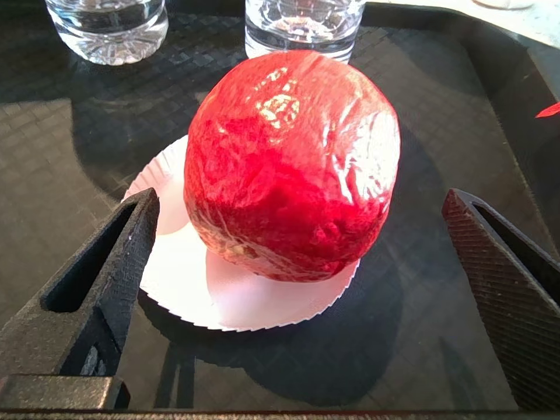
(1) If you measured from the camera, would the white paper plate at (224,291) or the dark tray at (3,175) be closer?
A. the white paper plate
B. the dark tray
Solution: A.
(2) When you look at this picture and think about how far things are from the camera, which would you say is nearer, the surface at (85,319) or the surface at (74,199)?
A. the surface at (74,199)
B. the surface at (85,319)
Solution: B.
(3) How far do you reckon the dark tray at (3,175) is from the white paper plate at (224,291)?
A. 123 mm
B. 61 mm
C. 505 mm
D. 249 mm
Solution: A.
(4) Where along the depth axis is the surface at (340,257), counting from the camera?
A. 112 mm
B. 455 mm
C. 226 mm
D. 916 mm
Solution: A.
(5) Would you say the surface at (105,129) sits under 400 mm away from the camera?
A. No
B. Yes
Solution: B.
